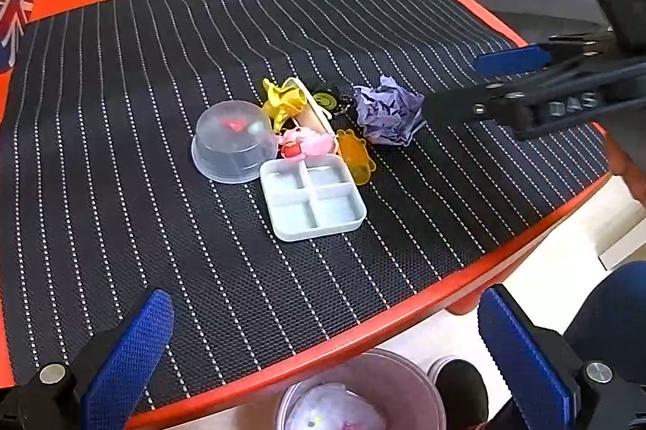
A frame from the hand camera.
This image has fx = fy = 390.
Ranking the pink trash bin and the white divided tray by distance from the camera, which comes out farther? The pink trash bin
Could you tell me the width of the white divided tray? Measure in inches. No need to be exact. Around 2 in
